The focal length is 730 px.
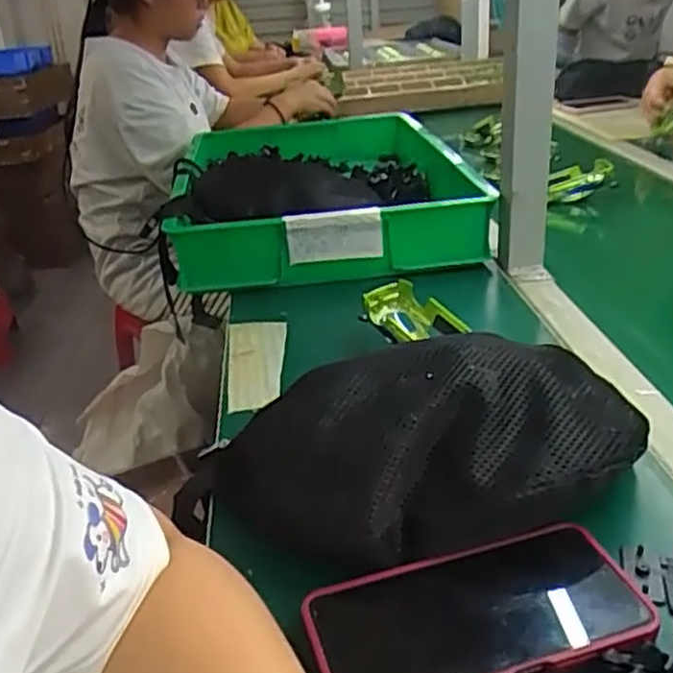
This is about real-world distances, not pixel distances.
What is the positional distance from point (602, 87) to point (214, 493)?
137.7 cm

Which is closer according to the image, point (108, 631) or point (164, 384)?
point (108, 631)

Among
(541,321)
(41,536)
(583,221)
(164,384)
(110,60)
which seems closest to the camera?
(41,536)

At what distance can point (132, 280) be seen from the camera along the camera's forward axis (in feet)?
4.682

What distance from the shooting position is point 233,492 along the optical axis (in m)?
0.464

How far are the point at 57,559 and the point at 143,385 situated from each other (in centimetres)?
115.8

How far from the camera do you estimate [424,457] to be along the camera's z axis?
0.413 meters

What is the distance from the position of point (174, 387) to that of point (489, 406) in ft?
3.180

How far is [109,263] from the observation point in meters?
1.415

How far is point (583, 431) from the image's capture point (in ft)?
1.400

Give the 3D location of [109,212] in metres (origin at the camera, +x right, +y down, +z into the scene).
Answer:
(-0.434, -0.238, 1.379)

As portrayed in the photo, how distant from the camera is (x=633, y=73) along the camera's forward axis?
4.924ft

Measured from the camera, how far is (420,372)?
0.433 m

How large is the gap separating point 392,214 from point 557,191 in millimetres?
354

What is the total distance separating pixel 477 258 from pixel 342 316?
163mm

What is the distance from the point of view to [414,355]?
1.453ft

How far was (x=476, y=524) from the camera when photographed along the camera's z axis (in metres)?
0.402

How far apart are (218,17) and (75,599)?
243.6cm

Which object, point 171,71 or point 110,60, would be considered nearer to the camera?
point 110,60

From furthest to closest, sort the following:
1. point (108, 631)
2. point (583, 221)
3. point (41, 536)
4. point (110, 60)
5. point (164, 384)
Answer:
point (164, 384), point (110, 60), point (583, 221), point (108, 631), point (41, 536)

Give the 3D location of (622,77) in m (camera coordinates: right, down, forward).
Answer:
(0.586, -0.531, 1.480)

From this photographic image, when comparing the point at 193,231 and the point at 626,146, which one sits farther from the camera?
the point at 626,146

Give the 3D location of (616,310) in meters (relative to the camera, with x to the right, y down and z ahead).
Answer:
(0.426, -0.040, 1.111)
